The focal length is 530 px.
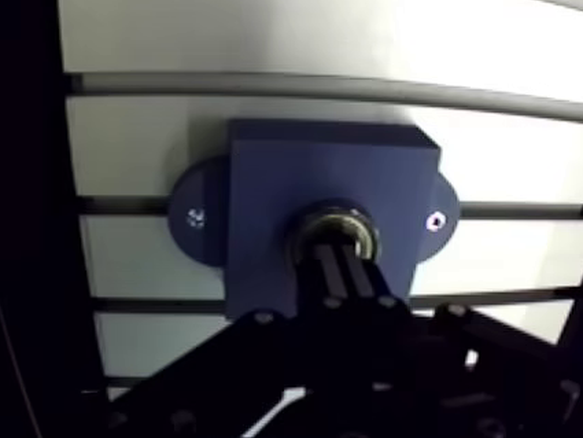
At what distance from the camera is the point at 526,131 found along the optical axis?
0.21 metres

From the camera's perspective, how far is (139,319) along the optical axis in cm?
23.0

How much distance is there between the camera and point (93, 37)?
17.0cm

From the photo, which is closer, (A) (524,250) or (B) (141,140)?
(B) (141,140)

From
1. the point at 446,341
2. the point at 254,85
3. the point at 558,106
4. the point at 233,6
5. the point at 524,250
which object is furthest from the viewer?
the point at 524,250

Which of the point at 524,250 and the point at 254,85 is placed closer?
the point at 254,85

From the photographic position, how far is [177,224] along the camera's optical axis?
197 millimetres

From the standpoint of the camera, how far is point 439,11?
0.599ft

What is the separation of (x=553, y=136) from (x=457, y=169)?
0.05 m

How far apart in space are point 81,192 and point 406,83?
137mm

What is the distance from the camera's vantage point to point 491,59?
0.636 ft

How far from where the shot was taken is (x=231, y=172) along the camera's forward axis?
17.5 cm

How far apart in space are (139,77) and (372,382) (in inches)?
5.55

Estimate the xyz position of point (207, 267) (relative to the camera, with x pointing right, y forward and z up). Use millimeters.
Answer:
(-35, 221, -20)

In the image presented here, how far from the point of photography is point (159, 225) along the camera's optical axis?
0.686 feet

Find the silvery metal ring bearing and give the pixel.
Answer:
(310, 223)

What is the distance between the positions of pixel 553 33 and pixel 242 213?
14.9 centimetres

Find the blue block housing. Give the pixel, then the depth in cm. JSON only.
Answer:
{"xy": [268, 179], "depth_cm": 17.8}

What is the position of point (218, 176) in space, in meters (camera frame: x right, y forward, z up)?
(-0.027, 0.191, 0.016)
